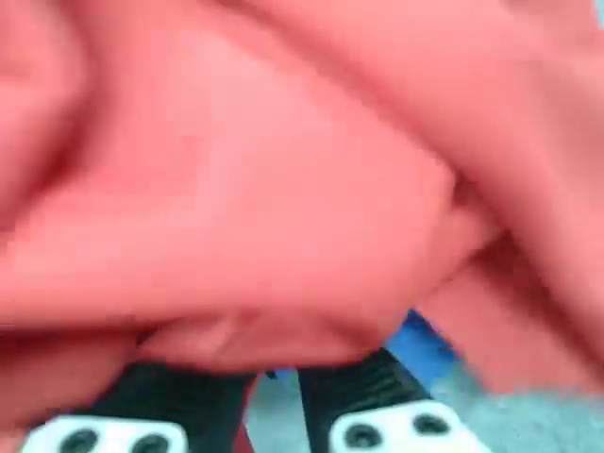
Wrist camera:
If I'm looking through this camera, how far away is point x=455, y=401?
15.4 cm
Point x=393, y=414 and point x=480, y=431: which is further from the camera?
point x=480, y=431
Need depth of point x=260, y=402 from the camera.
14.9 cm
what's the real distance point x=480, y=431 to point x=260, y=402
8.1 cm
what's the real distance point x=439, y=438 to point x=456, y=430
0.3 cm
